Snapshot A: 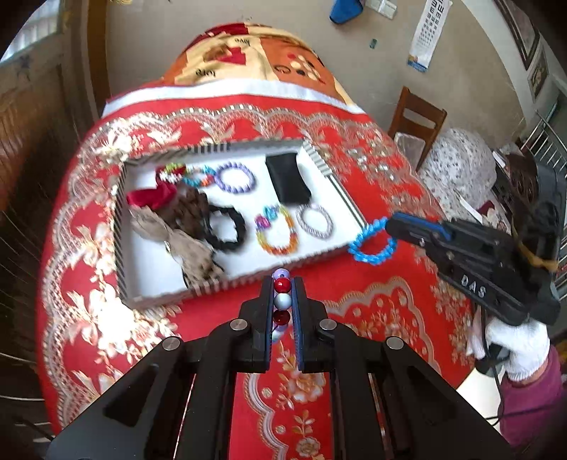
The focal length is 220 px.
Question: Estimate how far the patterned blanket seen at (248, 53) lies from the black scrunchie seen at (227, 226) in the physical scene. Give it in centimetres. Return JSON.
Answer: {"answer_cm": 52.6}

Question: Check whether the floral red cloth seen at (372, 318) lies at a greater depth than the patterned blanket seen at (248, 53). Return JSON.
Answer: {"answer": false}

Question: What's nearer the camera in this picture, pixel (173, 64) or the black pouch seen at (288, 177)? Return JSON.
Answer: {"answer": "black pouch seen at (288, 177)"}

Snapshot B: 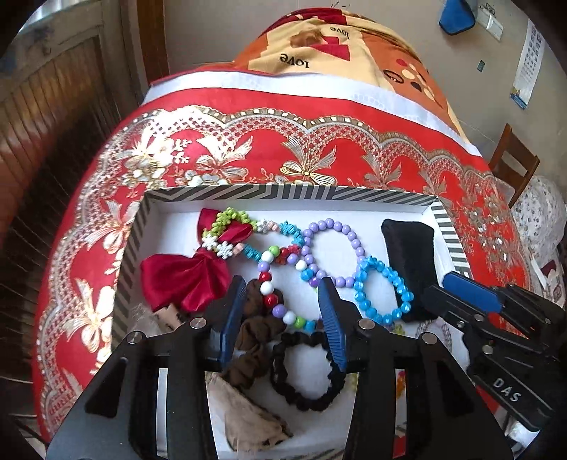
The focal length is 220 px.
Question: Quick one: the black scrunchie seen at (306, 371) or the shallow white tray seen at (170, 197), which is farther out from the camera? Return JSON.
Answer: {"answer": "shallow white tray"}

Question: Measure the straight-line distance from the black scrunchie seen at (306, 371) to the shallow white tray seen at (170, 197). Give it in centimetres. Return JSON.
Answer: {"answer_cm": 19.2}

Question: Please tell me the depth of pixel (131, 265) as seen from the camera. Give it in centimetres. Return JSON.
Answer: {"answer_cm": 14.7}

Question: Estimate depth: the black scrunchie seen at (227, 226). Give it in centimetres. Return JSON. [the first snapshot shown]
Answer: {"answer_cm": 28.7}

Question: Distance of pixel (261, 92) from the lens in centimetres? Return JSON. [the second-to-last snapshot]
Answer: {"answer_cm": 43.4}

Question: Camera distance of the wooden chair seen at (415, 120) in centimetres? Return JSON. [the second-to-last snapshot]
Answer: {"answer_cm": 92.5}

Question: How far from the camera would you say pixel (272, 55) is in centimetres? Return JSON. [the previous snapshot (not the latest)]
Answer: {"answer_cm": 51.1}

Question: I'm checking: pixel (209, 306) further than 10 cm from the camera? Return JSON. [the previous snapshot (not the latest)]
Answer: {"answer": true}

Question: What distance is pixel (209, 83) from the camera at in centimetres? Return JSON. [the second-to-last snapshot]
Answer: {"answer_cm": 40.3}

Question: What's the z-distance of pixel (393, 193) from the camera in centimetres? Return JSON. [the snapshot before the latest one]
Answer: {"answer_cm": 43.4}

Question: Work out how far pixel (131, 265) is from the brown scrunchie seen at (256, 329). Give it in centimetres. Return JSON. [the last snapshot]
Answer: {"answer_cm": 11.2}

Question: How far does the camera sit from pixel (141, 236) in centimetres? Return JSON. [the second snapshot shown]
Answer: {"answer_cm": 16.4}

